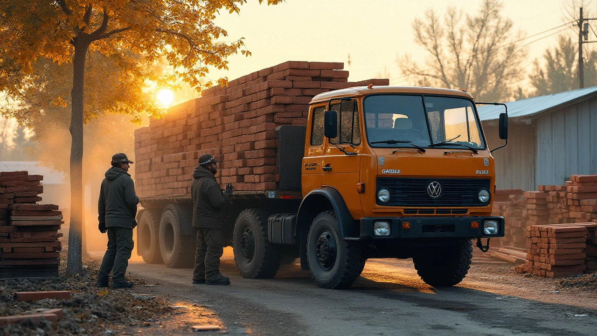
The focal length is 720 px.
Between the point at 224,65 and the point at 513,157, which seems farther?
the point at 513,157

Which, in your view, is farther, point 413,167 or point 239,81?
point 239,81

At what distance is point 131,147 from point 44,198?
122 ft

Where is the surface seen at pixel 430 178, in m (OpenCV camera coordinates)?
(1.81, 0.15, 9.91)

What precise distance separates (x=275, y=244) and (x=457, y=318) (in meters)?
4.81

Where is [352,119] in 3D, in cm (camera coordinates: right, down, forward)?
(77, -69, 1030)

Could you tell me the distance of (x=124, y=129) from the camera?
45094 mm

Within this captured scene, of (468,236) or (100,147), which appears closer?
(468,236)

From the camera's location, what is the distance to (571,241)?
40.7 ft

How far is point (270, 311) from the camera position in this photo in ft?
28.3

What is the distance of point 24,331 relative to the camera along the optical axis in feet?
21.7

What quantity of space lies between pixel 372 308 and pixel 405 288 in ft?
8.75

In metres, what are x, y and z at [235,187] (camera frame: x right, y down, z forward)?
(-1.16, 0.35, 13.22)

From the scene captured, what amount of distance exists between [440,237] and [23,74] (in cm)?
1188

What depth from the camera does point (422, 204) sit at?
9961 millimetres

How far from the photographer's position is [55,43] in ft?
40.5

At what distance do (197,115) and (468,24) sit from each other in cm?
4297

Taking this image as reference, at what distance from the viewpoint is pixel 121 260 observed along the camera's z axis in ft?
35.5

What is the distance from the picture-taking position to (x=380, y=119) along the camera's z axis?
10156 mm

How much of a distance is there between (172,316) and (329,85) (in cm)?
541

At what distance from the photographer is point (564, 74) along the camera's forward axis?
61844 mm

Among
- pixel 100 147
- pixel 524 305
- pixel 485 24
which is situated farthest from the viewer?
pixel 485 24

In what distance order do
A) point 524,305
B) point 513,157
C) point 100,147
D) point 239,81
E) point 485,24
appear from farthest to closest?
point 485,24 → point 100,147 → point 513,157 → point 239,81 → point 524,305
